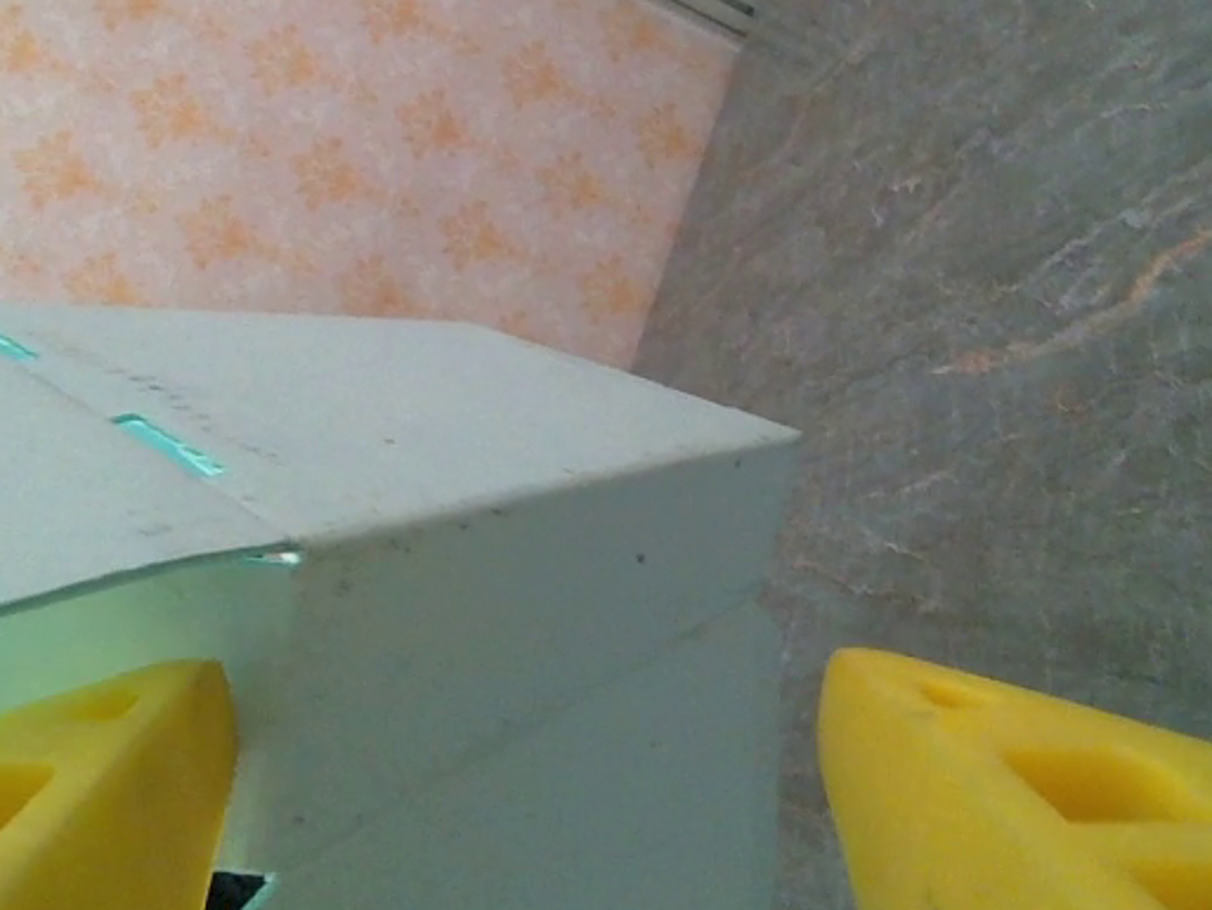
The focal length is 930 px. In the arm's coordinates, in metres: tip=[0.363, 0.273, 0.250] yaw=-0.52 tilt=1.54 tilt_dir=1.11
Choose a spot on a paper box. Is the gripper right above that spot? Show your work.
Paper box: pixel (464, 554)
Where the gripper would land: (521, 694)
Error right in the image ~ -0.004 m
Error up in the image ~ 0.022 m
Image right, in the arm's axes = (cos(yaw), sin(yaw)) = (cos(-0.52), sin(-0.52)) = (0.868, -0.497)
Image up, in the arm's axes = (-sin(yaw), cos(yaw)) = (0.497, 0.868)
Move = error right * image right + error up * image up = -0.004 * (0.868, -0.497) + 0.022 * (0.497, 0.868) = (0.007, 0.021) m
Goal = tip + move = (0.363, 0.273) + (0.007, 0.021) = (0.370, 0.294) m
Distance to move = sqrt(0.007**2 + 0.021**2) = 0.022 m
Lined up (within 0.02 m)? 0.022 >= 0.02, so no
